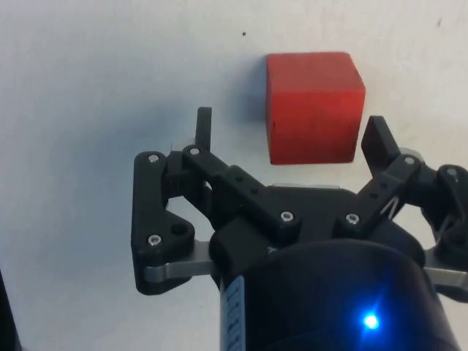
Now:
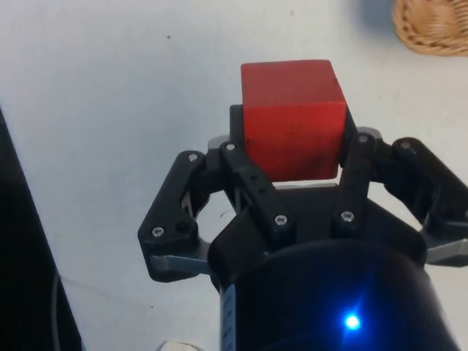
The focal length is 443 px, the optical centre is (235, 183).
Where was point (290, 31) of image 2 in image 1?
[431, 49]
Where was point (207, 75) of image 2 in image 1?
hidden
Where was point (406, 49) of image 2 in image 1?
out of view
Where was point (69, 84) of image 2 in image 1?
[73, 86]
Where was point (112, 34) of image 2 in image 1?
[157, 17]
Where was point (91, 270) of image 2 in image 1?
[62, 328]
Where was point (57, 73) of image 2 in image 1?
[56, 67]
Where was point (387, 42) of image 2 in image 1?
out of view
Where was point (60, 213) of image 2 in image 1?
[29, 259]
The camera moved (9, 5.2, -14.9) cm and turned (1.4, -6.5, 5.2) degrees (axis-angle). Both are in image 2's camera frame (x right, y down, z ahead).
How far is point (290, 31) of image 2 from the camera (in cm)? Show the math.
In image 1: (431, 49)
Lens distortion: small
Corrected for the turn = (431, 49) rotated by (-1.4, 6.5, -5.2) degrees = (479, 33)
Disparity in x = 479 - 290 = 189 px
Pixels from centre = 479 - 235 = 244 px
Depth = (focal length * move right - pixels from centre * move ahead) / disparity = (443 * 9 - 244 * (-14.9)) / 189 = (3987 - (-3635.6)) / 189 = 7622.6 / 189 = 40.3 cm
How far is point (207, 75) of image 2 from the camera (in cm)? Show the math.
In image 1: hidden, so can't triangulate
Depth ~ 43.5 cm
